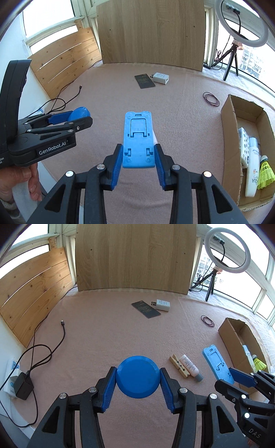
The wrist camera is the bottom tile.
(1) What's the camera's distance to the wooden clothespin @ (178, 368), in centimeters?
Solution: Somewhere near 21.0 cm.
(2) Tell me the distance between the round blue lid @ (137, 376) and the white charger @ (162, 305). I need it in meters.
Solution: They're about 0.282 m apart.
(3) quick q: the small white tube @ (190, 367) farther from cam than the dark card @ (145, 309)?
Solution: No.
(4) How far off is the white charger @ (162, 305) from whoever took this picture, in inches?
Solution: I'd estimate 12.9 in.
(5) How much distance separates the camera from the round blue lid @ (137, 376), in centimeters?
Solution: Roughly 10.8 cm from the viewpoint.
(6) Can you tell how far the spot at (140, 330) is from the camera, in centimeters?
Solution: Depth: 28.1 cm.
